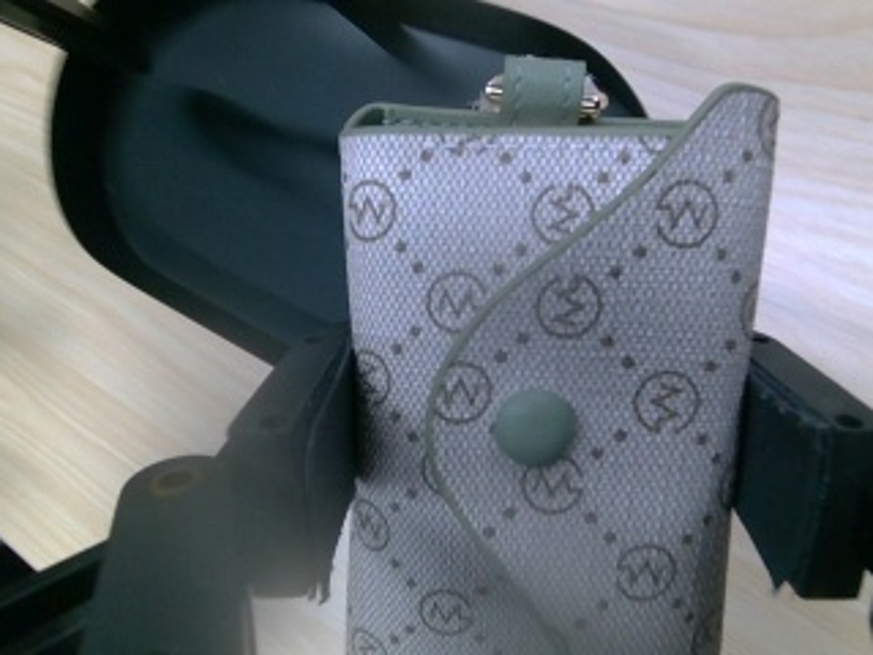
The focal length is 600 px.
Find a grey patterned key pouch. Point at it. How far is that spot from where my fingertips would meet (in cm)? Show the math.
Where the fingertips would meet: at (523, 361), depth: about 11.2 cm
Grey patterned key pouch: at (555, 233), depth: about 7.4 cm
Ahead = object depth - fingertip depth = 7.4 - 11.2 = -3.8 cm
Right of the fingertips: about 0.1 cm
Down from the fingertips: about -1.8 cm
Total distance = sqrt(ahead^2 + right^2 + down^2) = sqrt((-3.8)^2 + 0.1^2 + (-1.8)^2) = 4.2 cm
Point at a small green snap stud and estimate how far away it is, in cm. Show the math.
Pixel: (536, 424)
Edge pixels: (492, 428), (574, 428)
Span in pixels = 574 - 492 = 82 px
Real span: about 1.1 cm
Distance from the camera = focal length * real span / span in pixels = 600 * 1.1 / 82 = 8.0 cm
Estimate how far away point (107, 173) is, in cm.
30.3
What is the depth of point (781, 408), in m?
0.074
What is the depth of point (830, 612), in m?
0.189
